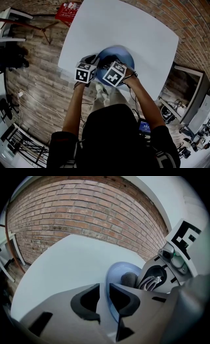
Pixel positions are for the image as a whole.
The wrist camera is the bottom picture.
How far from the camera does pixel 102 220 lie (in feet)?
1.217

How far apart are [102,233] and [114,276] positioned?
1.407ft

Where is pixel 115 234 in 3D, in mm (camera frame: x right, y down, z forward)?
(103, -255, 468)

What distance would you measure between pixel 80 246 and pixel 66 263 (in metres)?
0.149

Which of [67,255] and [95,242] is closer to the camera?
[67,255]

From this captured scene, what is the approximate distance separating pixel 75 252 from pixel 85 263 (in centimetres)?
8.7

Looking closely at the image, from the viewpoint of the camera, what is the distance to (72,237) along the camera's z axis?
0.332m

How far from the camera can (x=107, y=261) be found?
0.815 ft

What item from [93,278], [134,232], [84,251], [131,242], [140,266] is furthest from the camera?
[131,242]

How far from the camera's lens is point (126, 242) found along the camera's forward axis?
541 millimetres

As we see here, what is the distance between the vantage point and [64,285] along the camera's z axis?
0.096 metres

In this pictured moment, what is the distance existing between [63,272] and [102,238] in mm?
445

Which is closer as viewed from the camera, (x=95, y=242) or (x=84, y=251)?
(x=84, y=251)

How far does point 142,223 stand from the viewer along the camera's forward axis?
0.413m

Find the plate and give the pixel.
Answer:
(118, 271)

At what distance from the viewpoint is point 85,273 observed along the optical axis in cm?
15.0

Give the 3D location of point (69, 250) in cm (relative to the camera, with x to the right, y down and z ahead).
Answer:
(-16.6, -4.0, 20.2)

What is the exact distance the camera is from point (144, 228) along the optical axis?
0.449 metres
